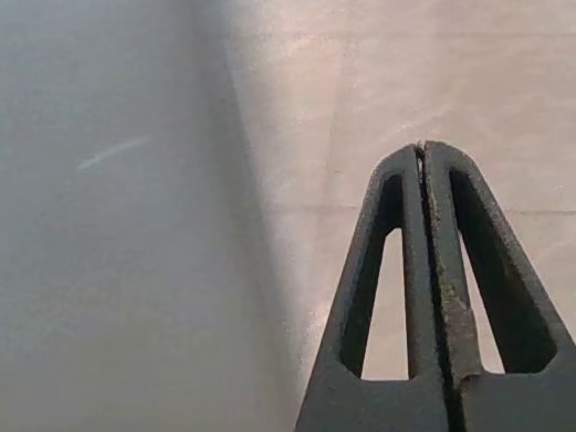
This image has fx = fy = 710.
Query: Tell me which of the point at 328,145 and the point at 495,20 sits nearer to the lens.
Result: Checking the point at 328,145 against the point at 495,20, the one with less depth is the point at 328,145.
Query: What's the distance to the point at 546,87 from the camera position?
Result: The distance from the camera to the point at 546,87 is 1.45 m.
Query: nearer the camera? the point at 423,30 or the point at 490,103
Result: Weighing the point at 423,30 against the point at 490,103 for camera distance, the nearer is the point at 490,103.
